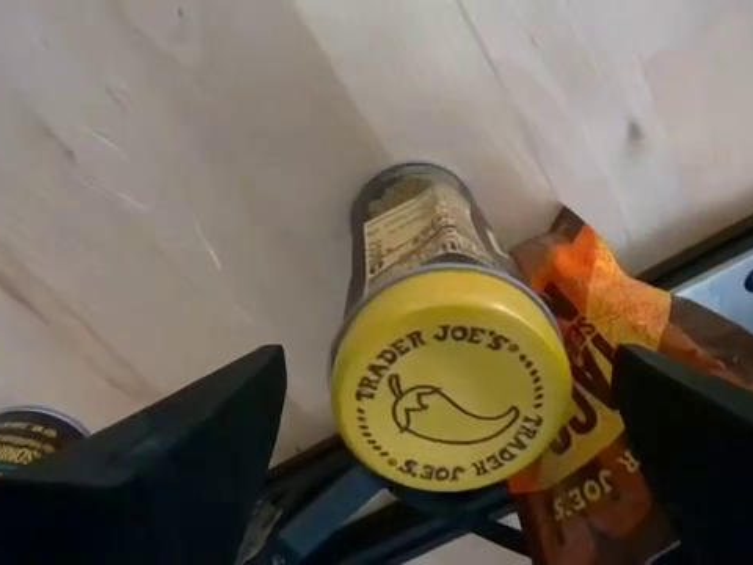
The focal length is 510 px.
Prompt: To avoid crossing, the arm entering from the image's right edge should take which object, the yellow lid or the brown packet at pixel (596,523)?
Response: the brown packet

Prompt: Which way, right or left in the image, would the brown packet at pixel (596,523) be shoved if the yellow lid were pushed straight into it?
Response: right

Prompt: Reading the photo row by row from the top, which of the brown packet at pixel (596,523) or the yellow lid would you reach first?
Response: the yellow lid

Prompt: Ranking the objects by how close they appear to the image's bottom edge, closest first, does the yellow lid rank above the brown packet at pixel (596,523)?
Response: no

